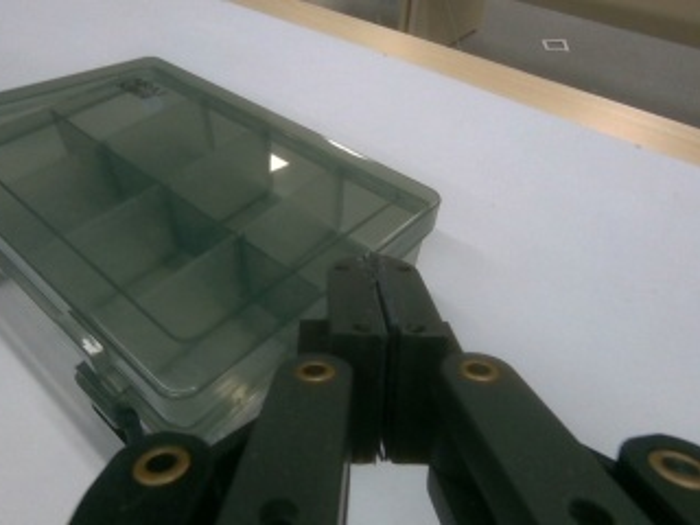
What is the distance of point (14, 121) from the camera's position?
0.228 metres

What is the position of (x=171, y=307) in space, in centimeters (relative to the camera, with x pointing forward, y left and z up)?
(16.5, 6.3, -1.6)

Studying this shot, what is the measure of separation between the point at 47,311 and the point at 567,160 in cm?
29.2

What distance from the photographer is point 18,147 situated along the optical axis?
0.759ft

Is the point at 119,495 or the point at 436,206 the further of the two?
the point at 436,206

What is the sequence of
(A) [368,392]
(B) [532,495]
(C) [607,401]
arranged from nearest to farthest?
(B) [532,495] → (A) [368,392] → (C) [607,401]

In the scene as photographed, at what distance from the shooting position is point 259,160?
9.47 inches

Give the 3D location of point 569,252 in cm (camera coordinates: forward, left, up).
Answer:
(24.7, -11.1, 0.5)

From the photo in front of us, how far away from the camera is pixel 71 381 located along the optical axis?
0.180m

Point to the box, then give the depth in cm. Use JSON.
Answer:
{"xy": [158, 208], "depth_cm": 20.4}

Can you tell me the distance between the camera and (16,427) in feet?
0.547

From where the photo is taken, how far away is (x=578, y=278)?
235mm

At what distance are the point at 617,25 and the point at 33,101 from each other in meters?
1.613

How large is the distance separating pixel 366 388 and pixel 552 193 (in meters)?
0.239

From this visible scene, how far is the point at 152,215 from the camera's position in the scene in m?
0.202

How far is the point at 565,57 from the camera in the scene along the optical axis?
6.651ft

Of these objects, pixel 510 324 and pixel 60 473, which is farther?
pixel 510 324

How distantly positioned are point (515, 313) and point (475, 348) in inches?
1.14
